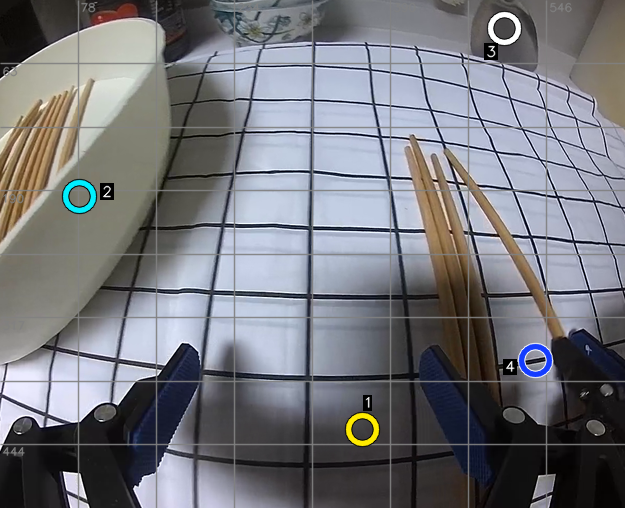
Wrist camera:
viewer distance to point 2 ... 98 millimetres
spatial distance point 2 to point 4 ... 228 millimetres
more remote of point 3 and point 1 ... point 3
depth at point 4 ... 137 millimetres
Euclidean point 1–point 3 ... 383 millimetres
